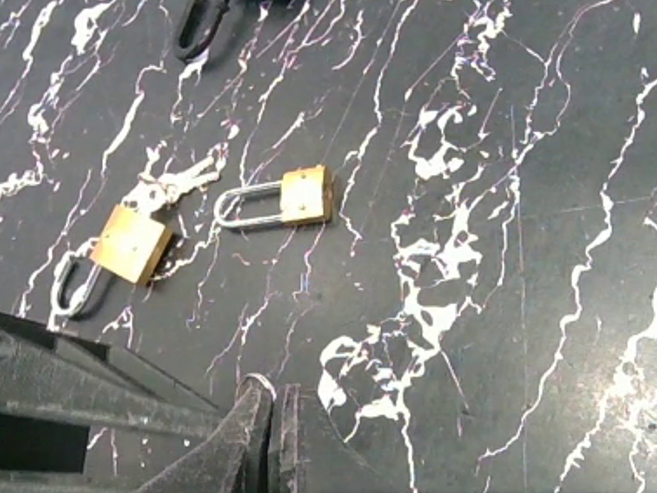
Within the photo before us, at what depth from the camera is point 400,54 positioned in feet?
1.302

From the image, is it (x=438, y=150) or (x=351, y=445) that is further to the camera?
(x=438, y=150)

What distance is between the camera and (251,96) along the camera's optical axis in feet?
1.427

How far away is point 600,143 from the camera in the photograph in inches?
13.00

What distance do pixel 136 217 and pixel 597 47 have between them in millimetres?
271

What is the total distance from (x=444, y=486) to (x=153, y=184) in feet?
0.856

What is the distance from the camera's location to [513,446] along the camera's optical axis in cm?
29.8

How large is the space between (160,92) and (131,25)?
0.073 meters

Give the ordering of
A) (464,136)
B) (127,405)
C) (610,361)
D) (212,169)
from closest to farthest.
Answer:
(127,405)
(610,361)
(464,136)
(212,169)

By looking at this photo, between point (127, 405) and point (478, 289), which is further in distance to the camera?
point (478, 289)

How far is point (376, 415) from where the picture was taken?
1.080 ft

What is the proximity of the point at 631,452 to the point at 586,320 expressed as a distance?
0.060 metres

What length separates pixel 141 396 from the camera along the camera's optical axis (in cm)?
17.0

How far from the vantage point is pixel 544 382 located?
302 millimetres

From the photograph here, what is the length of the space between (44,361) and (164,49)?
1.185ft

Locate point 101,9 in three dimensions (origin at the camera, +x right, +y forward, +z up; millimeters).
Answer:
(-171, 529, 177)

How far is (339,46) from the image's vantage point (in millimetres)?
418

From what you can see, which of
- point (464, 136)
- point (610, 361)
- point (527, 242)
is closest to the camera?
point (610, 361)

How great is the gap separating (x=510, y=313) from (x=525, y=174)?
70 millimetres

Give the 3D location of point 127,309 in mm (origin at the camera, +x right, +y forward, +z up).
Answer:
(-125, 420, -39)

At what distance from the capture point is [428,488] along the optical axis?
30.7cm

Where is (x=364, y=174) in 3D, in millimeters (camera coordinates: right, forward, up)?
(19, 380, 39)

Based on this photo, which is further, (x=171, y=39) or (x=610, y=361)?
(x=171, y=39)
